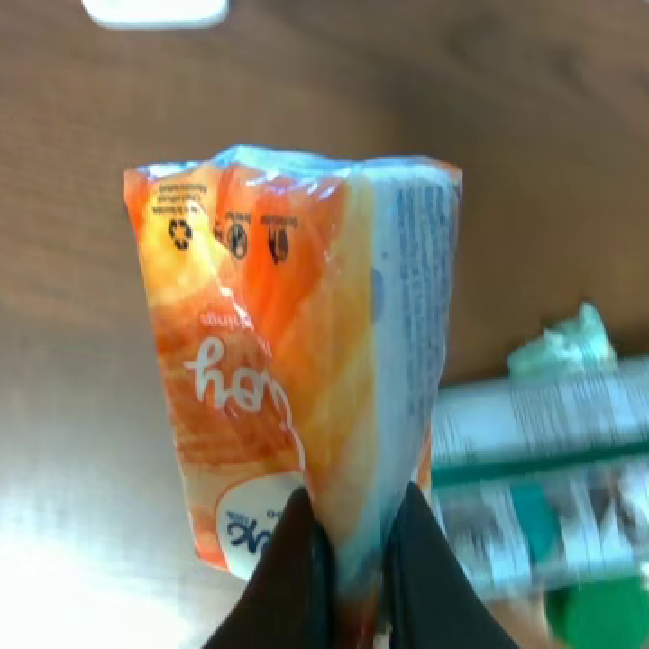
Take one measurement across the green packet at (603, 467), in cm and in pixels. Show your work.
Real span: about 13.7 cm
Edges: (589, 370), (619, 575)
Span in pixels = sqrt((619 - 589)^2 + (575 - 370)^2) = 207 px
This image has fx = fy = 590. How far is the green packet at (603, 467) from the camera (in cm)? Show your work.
Depth = focal length * real span / span in pixels = 590 * 13.7 / 207 = 39.0 cm
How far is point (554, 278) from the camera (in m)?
0.455
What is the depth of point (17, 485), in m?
0.365
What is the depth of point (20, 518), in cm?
36.5
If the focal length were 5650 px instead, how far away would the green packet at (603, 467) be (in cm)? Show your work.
Depth = focal length * real span / span in pixels = 5650 * 13.7 / 207 = 373.9 cm
